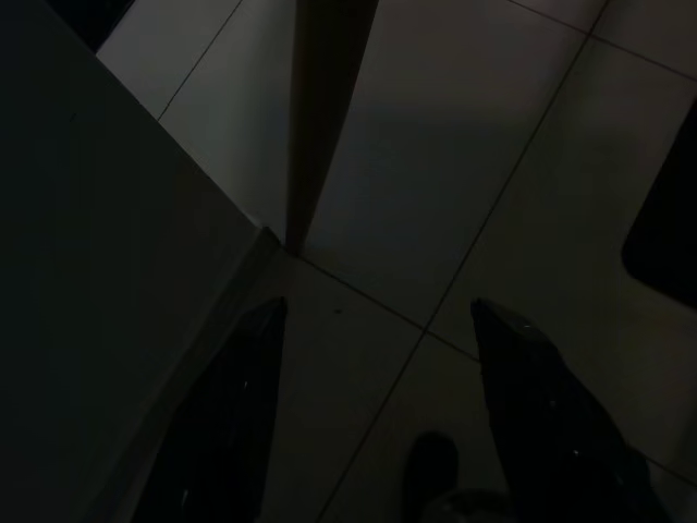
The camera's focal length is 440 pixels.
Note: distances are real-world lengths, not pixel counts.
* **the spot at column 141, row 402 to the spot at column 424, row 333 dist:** 0.410 m
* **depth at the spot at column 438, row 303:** 0.688 m
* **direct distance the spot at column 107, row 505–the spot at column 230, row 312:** 0.315 m
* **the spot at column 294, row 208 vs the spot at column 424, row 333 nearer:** the spot at column 294, row 208
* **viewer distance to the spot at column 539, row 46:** 0.792 m
